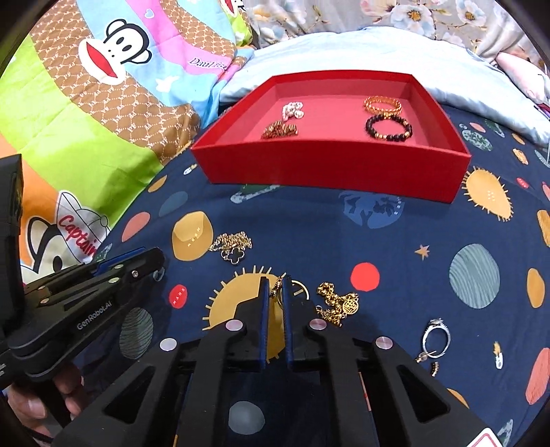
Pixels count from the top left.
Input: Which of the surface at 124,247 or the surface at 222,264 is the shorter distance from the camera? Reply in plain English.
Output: The closer one is the surface at 222,264.
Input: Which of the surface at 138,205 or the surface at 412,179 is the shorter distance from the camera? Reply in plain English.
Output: The closer one is the surface at 412,179.
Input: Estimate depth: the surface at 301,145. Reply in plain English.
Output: About 14.4 cm.
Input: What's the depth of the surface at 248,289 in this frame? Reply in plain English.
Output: Roughly 14.1 cm from the viewpoint.
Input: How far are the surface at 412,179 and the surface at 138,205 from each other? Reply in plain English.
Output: roughly 31.6 cm
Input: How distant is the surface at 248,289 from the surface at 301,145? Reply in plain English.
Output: approx 10.8 cm
